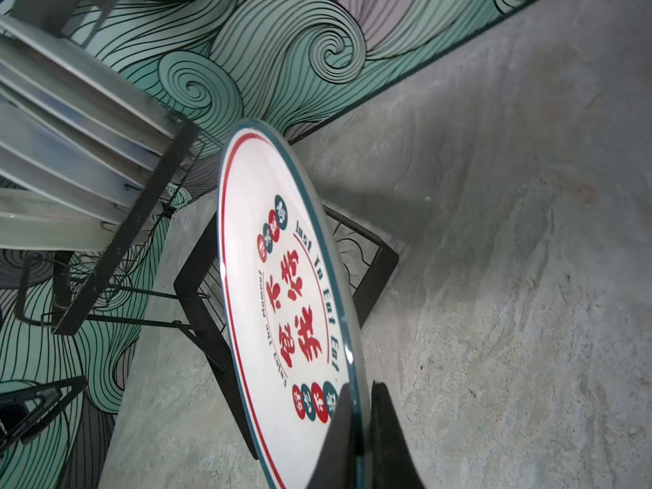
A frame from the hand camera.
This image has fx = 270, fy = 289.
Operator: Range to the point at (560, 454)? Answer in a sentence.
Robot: The scene depth at the point at (560, 454) is 0.221m.
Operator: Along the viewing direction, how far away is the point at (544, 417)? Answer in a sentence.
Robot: Relative to the camera, the point at (544, 417) sits at a depth of 0.235m.
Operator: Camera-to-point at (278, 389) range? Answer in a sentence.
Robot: The depth of the point at (278, 389) is 0.183m.
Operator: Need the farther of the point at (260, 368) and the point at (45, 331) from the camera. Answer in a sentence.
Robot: Comparing how far the point at (260, 368) and the point at (45, 331) are from the camera, the farther is the point at (45, 331).
